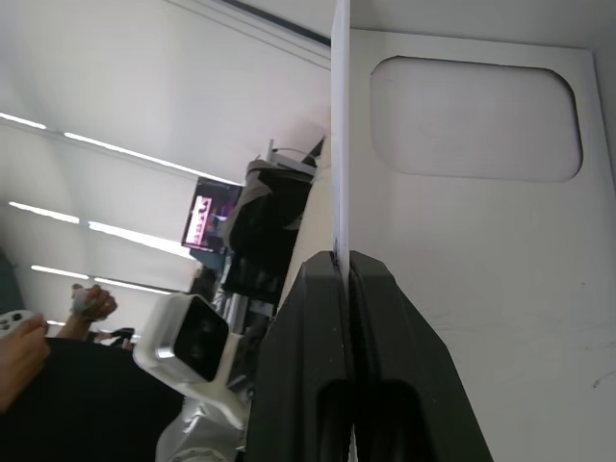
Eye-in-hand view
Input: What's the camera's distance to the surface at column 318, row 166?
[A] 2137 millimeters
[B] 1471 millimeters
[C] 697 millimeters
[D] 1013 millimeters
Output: C
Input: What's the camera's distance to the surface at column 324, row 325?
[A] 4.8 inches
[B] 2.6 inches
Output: B
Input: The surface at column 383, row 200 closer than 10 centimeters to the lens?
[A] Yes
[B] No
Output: B
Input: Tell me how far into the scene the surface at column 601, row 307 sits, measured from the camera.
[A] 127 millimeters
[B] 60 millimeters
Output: A
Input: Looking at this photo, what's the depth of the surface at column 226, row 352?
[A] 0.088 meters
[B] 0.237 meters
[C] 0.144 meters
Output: B
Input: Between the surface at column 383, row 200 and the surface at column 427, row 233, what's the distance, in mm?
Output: 19 millimeters
